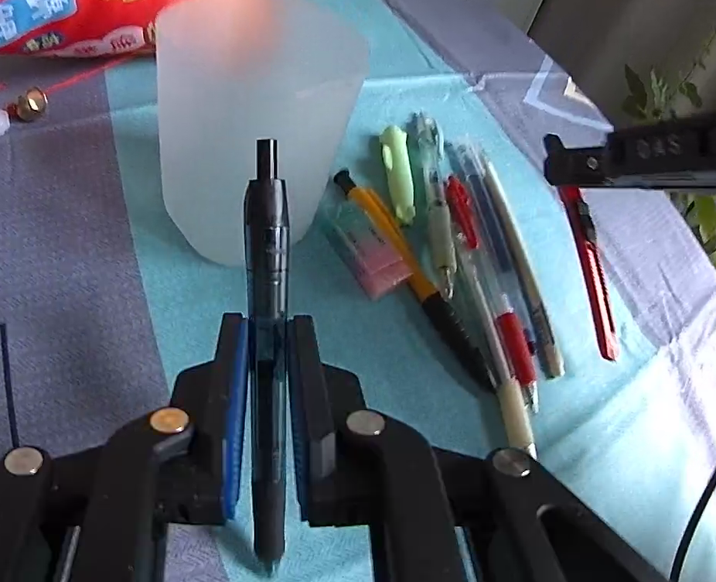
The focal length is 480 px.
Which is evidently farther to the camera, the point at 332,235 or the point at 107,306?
the point at 332,235

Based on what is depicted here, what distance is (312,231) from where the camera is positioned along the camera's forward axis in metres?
0.22

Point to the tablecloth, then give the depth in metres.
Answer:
(38, 262), 0.171 metres

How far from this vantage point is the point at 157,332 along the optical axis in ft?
0.58

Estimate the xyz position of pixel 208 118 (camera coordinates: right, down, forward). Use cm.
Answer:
(-4.5, -5.3, 13.3)

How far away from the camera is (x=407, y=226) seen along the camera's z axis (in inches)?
9.46

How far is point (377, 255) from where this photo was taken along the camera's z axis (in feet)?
0.70

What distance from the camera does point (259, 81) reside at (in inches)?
5.27

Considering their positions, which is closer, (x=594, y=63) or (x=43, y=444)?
(x=43, y=444)

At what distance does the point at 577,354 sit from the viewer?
232mm

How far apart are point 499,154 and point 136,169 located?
0.735 ft

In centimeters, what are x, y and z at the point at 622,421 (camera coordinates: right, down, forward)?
(14.1, 7.3, 21.7)

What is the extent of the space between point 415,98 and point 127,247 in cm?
21.1

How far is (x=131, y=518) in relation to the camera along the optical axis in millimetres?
55

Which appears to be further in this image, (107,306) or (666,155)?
(107,306)

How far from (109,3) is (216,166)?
5.03 inches

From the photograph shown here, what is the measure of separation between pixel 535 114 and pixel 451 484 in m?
0.34

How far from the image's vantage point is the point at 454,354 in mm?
211
